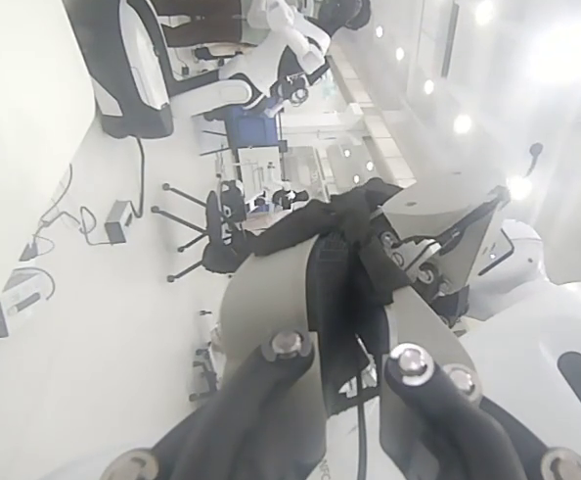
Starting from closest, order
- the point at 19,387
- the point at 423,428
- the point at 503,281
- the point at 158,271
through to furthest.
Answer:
the point at 423,428
the point at 503,281
the point at 19,387
the point at 158,271

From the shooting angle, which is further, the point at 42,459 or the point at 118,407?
the point at 118,407

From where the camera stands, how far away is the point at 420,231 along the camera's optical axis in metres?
0.170

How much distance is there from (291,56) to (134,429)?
2.043 metres

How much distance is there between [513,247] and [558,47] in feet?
14.845

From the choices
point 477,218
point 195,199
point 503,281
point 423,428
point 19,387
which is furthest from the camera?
point 195,199

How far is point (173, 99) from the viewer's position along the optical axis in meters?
2.616

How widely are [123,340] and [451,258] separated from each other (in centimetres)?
235.0

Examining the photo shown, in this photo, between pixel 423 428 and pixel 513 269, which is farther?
pixel 513 269

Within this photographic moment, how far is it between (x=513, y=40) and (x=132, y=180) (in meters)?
4.061

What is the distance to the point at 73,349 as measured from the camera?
187.3 centimetres

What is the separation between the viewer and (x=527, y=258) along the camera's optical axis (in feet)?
1.679

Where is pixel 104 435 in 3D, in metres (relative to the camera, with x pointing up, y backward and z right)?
(-0.833, -1.989, -0.760)

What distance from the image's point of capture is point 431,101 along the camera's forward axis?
574.2cm

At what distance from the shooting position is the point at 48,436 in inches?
63.98

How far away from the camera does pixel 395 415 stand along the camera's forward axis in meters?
0.086

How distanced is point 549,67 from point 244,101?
333.2cm

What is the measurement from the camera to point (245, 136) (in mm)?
4056

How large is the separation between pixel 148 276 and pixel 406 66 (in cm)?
501.4

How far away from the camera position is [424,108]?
585.1cm

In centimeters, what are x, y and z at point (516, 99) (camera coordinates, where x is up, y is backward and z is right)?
(153.4, -445.8, 250.4)

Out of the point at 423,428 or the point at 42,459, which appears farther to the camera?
the point at 42,459

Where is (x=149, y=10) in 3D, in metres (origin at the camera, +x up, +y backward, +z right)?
(1.124, -2.324, -0.657)
